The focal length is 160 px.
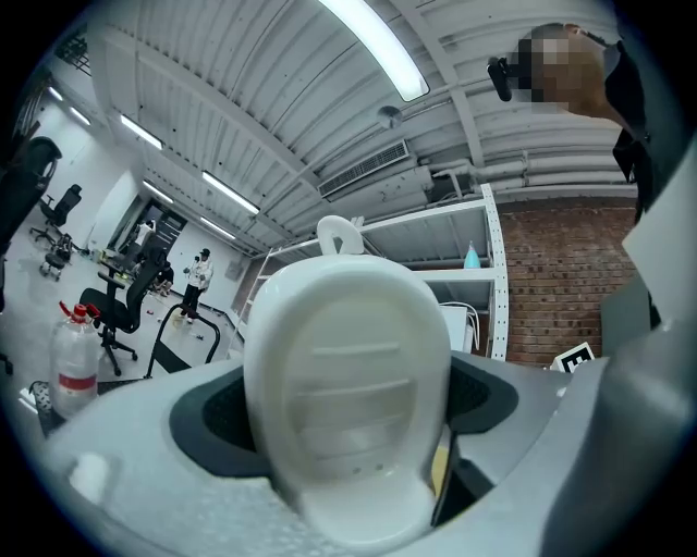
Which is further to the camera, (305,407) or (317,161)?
(317,161)

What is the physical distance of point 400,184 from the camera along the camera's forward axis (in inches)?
58.85

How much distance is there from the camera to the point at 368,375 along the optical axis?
0.07m

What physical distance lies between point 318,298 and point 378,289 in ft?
0.09

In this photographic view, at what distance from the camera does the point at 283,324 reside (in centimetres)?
6.4

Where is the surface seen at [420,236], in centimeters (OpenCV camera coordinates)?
(52.1, -26.5, 113.7)

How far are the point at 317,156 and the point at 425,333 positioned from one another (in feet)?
7.42

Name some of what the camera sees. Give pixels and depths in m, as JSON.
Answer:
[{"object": "soap dish", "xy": [349, 371], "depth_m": 0.070}]

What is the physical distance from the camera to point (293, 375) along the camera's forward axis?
64mm

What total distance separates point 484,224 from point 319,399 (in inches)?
45.65

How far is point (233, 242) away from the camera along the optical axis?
4.08 meters

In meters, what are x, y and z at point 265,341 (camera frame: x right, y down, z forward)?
(-0.036, 0.029, 0.062)

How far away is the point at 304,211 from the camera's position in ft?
9.30

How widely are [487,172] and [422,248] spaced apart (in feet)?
2.82

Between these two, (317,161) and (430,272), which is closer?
(430,272)

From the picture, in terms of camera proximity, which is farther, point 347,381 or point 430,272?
point 430,272

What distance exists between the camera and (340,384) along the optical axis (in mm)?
69

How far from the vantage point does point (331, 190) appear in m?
1.85
